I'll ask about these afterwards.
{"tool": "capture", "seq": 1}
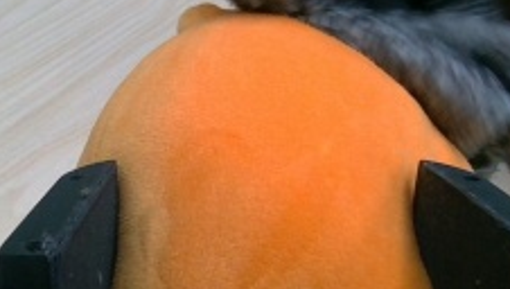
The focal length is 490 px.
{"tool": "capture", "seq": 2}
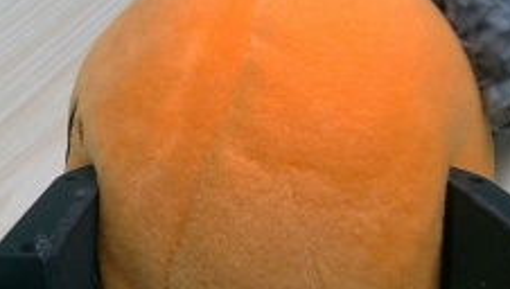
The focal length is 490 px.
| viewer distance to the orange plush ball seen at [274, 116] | 7 centimetres. |
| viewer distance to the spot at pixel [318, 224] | 7 centimetres. |
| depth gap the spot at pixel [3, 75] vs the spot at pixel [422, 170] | 16 centimetres. |
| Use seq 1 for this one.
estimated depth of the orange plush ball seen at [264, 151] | 9 centimetres. |
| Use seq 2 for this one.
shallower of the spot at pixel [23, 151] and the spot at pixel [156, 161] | The spot at pixel [156, 161]. |
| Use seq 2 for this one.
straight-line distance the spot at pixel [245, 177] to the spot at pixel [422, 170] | 3 centimetres. |
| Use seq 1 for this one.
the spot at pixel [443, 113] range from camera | 13 centimetres. |
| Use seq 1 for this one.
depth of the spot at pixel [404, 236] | 9 centimetres. |
